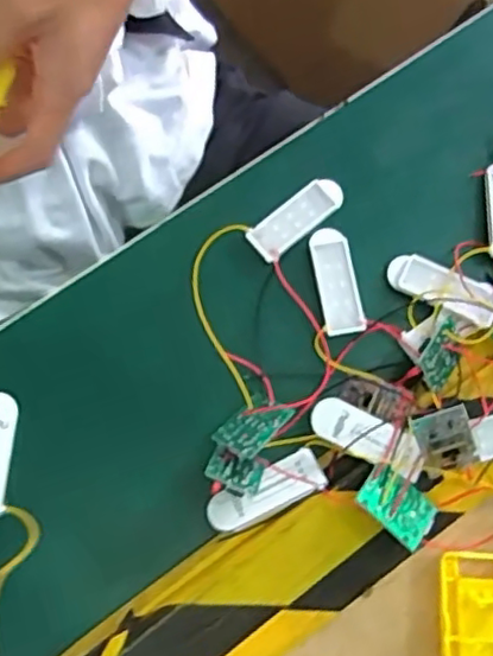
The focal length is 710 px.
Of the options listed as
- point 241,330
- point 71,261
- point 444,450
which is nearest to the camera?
point 444,450

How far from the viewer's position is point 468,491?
34.8 centimetres

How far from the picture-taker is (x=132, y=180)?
48.8cm

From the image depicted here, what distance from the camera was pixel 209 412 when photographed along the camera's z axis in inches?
14.32

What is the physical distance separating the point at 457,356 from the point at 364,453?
0.229 ft

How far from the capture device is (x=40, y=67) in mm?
346

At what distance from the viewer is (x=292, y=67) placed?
2.751 feet

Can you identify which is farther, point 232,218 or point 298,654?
point 232,218

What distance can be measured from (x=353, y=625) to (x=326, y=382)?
0.11 meters

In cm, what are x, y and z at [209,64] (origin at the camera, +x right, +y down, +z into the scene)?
(-2.8, -20.1, 53.2)

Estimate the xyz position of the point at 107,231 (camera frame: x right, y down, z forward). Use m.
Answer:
(-0.098, -0.068, 0.500)

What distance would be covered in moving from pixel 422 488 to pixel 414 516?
0.061 feet

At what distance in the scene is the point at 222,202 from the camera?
1.276ft

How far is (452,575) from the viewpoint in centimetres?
33.9

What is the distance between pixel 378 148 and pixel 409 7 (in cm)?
40.3

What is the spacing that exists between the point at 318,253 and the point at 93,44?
0.517ft

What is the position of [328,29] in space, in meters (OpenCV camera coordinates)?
(0.094, -0.342, 0.798)

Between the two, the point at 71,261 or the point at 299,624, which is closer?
the point at 299,624

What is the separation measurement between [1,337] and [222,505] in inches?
5.51

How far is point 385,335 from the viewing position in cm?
38.1

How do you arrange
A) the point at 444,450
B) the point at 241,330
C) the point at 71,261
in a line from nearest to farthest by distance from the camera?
the point at 444,450, the point at 241,330, the point at 71,261

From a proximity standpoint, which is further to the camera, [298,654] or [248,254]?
[248,254]

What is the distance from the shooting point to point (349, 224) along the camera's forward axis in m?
0.39
